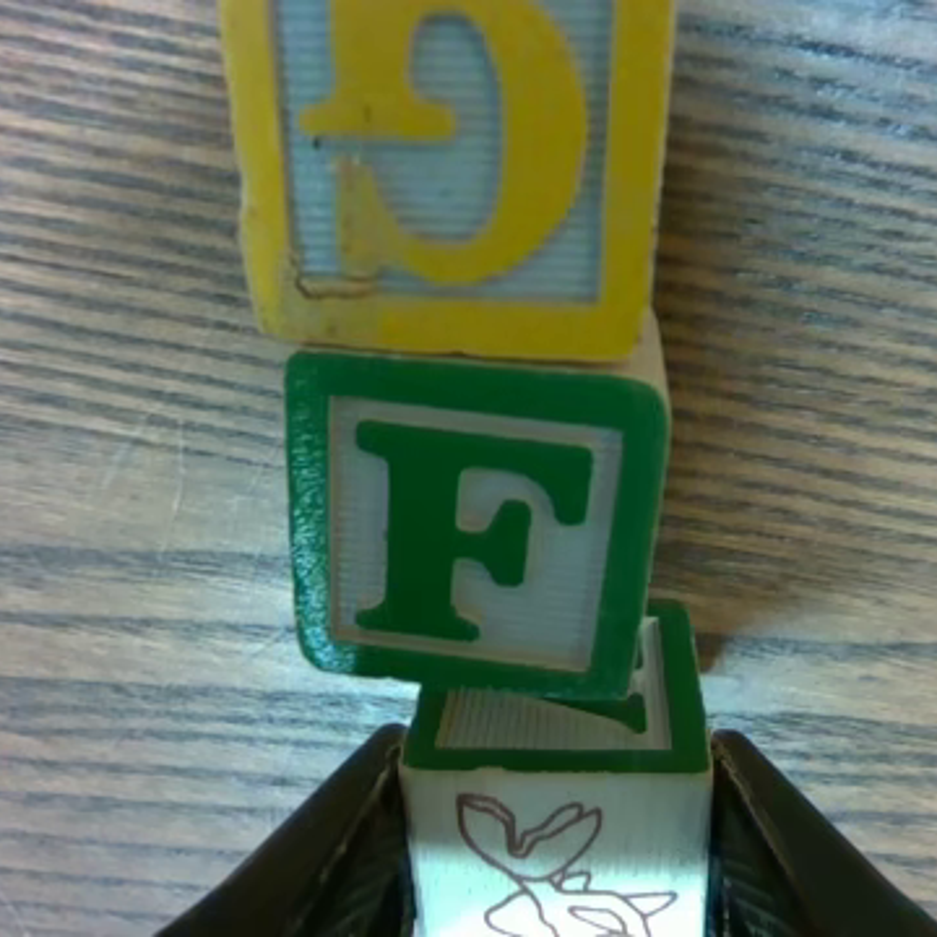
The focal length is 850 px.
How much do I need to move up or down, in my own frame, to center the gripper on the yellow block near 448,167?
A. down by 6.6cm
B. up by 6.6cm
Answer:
B
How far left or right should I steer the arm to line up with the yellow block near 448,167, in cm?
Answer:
left by 0.7cm
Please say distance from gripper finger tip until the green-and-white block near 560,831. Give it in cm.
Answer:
1.4cm
